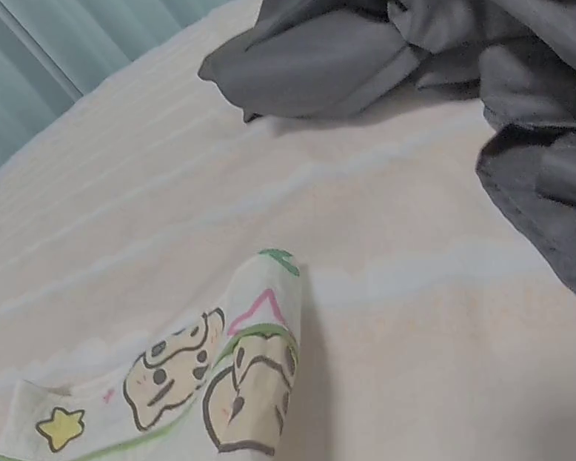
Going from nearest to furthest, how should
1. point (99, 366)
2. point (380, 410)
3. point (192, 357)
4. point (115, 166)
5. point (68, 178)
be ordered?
point (380, 410) → point (192, 357) → point (99, 366) → point (115, 166) → point (68, 178)

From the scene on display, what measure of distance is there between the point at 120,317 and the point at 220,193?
89mm

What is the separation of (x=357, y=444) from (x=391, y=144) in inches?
5.27

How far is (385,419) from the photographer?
0.10 metres

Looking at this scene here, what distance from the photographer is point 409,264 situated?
0.13 metres

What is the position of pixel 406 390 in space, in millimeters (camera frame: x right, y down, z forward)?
(33, 41, 99)

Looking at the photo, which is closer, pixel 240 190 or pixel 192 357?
pixel 192 357

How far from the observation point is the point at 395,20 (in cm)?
17.0

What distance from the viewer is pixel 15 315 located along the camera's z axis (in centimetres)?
23.6

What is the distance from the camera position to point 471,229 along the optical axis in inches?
5.15

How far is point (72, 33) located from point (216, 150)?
1209 millimetres

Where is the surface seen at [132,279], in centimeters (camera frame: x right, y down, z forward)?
(-8.3, 2.4, 19.6)

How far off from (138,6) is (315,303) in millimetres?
1295

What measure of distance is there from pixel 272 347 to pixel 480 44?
0.15 m

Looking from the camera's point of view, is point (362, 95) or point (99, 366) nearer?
point (99, 366)

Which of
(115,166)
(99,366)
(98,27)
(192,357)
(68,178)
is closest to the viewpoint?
(192,357)

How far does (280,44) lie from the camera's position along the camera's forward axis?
0.676ft

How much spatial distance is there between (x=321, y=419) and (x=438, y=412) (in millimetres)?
32

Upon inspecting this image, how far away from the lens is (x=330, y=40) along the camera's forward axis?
0.19 metres

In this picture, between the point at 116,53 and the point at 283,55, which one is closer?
the point at 283,55

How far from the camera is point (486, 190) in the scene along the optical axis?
0.461ft

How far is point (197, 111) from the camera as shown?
0.35m

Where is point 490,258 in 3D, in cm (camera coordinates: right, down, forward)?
(6.4, 0.6, 12.0)
